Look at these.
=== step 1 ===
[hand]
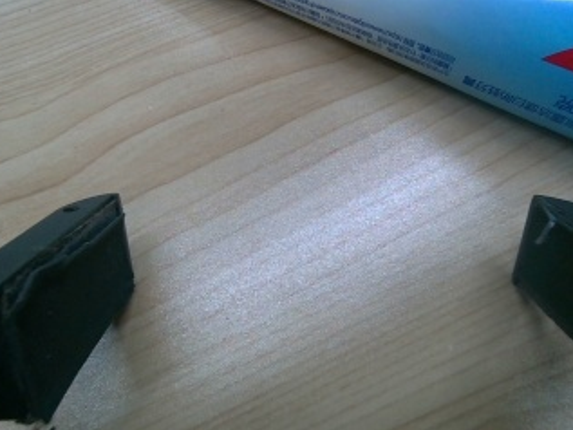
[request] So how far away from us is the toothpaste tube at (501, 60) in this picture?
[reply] 9.6 centimetres
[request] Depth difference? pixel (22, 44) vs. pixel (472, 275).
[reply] 2.9 centimetres
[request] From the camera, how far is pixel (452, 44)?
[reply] 10.0 centimetres
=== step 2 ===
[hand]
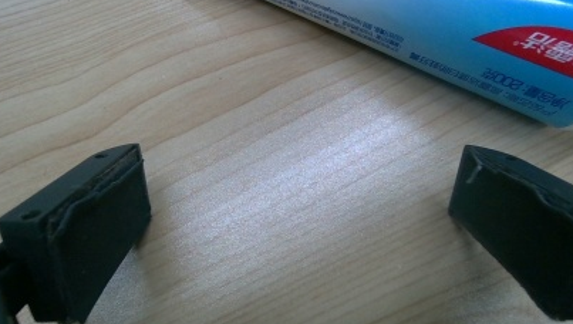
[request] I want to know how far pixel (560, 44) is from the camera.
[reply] 8.5 centimetres
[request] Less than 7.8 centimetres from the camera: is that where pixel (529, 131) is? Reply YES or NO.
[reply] NO
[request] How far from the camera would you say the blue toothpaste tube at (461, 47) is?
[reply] 9.7 centimetres
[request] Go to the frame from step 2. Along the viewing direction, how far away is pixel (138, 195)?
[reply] 7.8 centimetres
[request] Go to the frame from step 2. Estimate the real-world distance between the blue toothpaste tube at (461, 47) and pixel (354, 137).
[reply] 4.3 centimetres
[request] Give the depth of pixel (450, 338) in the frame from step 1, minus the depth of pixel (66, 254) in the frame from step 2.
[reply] 3.7 centimetres
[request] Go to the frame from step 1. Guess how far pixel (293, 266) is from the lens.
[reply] 10.0 centimetres
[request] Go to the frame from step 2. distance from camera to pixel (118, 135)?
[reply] 10.5 centimetres
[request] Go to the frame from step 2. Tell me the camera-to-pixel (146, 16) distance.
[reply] 12.6 centimetres
